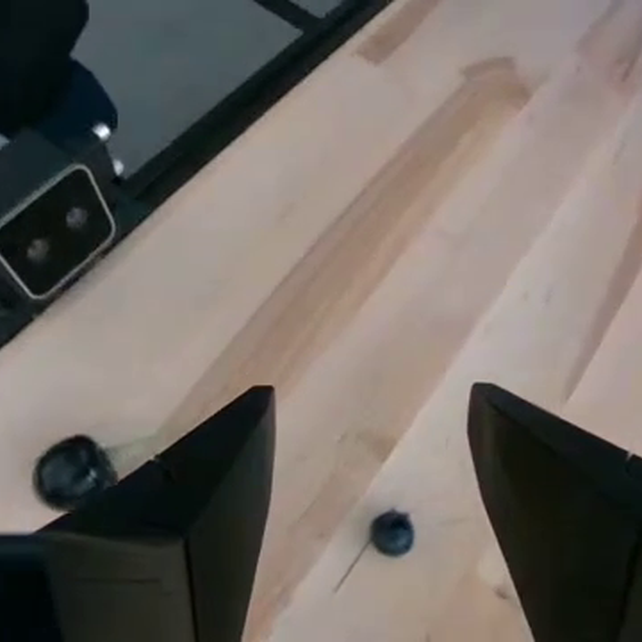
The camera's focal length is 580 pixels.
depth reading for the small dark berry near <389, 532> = 8 in
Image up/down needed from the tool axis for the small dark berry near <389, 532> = Down
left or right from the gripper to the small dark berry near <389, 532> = Right
